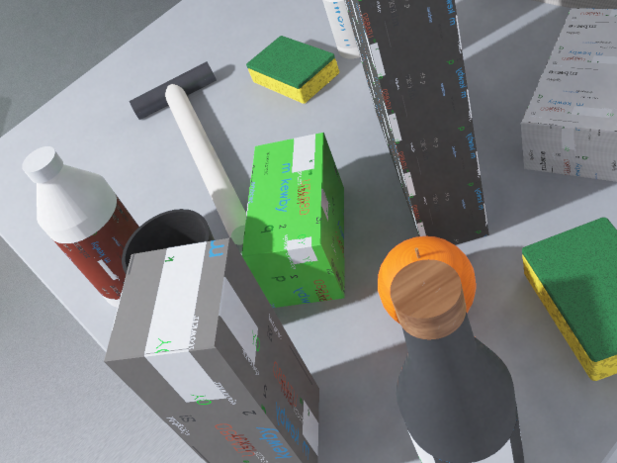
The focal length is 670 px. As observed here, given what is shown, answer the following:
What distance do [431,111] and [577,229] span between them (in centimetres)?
15.2

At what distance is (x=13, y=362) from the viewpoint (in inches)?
60.61

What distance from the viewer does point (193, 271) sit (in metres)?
0.384

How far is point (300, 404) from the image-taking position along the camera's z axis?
475 millimetres

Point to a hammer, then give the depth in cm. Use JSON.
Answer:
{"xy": [197, 141], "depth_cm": 74.3}

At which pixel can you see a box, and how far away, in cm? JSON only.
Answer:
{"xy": [296, 222], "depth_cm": 54.9}

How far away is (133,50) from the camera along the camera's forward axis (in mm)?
970

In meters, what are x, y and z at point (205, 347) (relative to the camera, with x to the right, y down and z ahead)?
(-0.053, 0.060, 0.347)

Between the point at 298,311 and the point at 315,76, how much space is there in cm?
30.3

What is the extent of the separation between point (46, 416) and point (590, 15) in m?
1.275

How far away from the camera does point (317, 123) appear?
74.4cm

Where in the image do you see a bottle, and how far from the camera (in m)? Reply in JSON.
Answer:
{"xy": [457, 399], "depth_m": 0.320}

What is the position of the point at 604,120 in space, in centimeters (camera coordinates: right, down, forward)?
(23.8, -9.0, 55.0)

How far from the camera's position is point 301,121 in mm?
754

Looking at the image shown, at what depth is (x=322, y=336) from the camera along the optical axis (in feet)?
1.849

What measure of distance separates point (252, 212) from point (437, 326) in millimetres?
312

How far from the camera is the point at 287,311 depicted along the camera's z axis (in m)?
0.591
